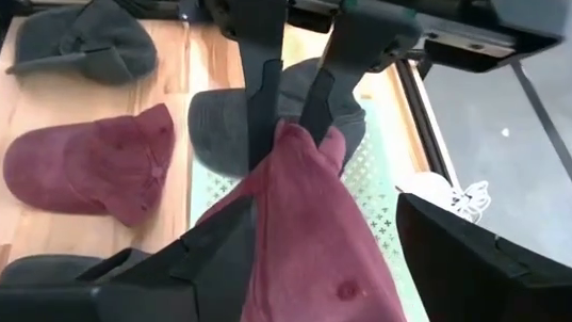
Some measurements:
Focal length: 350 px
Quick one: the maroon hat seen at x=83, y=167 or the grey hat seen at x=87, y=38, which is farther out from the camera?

The grey hat.

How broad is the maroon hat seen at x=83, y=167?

~13.4 cm.

